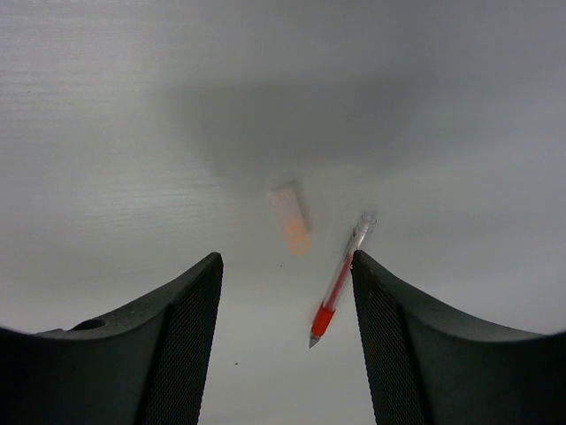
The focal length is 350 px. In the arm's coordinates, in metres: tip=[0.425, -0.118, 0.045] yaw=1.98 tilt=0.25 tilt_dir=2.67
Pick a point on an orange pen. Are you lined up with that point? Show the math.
Orange pen: at (364, 227)
Where the gripper would land: (270, 202)
Gap right in the picture ≈ 0.053 m
Gap up in the picture ≈ -0.024 m
Picture right, in the arm's axes = (cos(yaw), sin(yaw)) = (cos(1.98), sin(1.98)) = (-0.398, 0.917)
Picture up, in the arm's axes = (-sin(yaw), cos(yaw)) = (-0.917, -0.398)
Move = gap right × picture right + gap up × picture up = 0.053 × (-0.398, 0.917) + (-0.024) × (-0.917, -0.398) = (0.001, 0.058) m
New position = tip + move = (0.425, -0.118) + (0.001, 0.058) = (0.426, -0.060) m
Distance to move = √(0.001² + 0.058²) = 0.058 m
Lined up (within 0.02 m)? 0.058 ≥ 0.02, so no
